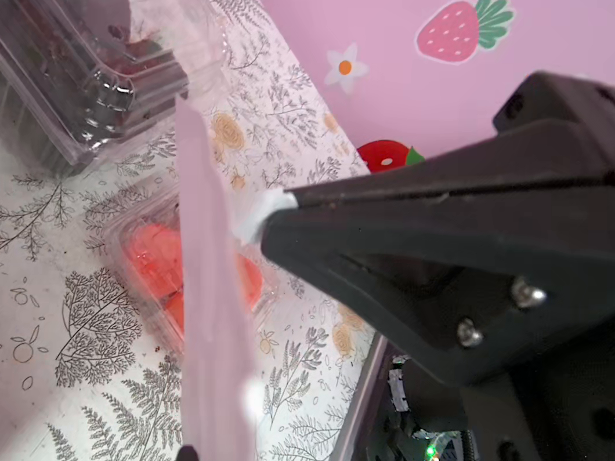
**Determine whether the surface at column 416, row 123 is positioned at a distance of less than 33 cm from the camera.
(A) Yes (B) No**
B

**Of the two, the surface at column 388, row 191 and the surface at column 495, row 66, which one is farther back?
(A) the surface at column 388, row 191 (B) the surface at column 495, row 66**
B

**Depth estimate for the surface at column 391, row 381, please.
(A) 37.8 cm (B) 21.6 cm**
A

**What's the z-distance of the surface at column 306, row 64 from the camera?
(A) 88.9 cm (B) 40.3 cm (C) 59.8 cm**
C

